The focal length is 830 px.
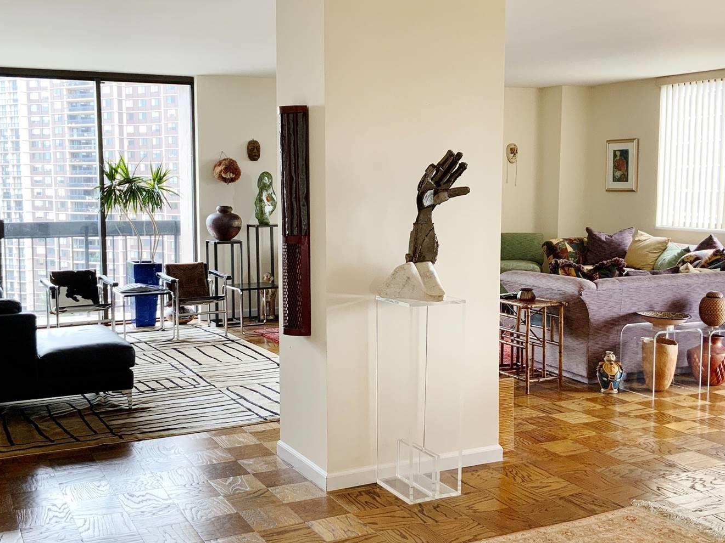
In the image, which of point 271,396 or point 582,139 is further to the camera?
point 582,139

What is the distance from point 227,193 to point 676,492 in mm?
5792

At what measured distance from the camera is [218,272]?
8117 millimetres

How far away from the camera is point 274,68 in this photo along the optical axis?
795cm

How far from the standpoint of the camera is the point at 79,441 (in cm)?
457

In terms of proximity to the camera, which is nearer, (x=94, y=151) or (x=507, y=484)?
(x=507, y=484)

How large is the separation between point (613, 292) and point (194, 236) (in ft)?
14.8

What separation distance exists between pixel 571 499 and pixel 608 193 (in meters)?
6.39

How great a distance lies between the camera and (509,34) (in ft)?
20.4

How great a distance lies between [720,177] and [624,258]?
3.93 feet

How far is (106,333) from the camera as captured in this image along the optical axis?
5.42 m

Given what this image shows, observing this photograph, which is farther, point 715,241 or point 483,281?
point 715,241

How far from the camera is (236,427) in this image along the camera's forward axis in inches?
192

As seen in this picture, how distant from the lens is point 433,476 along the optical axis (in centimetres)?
391

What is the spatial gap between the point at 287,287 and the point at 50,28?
301 cm

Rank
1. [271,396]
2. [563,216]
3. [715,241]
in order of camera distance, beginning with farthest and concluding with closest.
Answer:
[563,216]
[715,241]
[271,396]

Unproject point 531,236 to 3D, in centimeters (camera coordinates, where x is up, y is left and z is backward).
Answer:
(41, -194, -969)

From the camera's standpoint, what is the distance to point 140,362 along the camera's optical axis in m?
6.57

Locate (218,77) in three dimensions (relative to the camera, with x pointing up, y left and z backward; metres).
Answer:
(2.00, 1.48, -8.45)

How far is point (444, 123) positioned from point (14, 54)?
435 centimetres

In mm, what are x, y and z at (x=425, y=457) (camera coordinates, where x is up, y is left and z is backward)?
(-894, -302, -4009)

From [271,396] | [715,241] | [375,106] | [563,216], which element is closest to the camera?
[375,106]

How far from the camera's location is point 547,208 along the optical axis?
994 cm
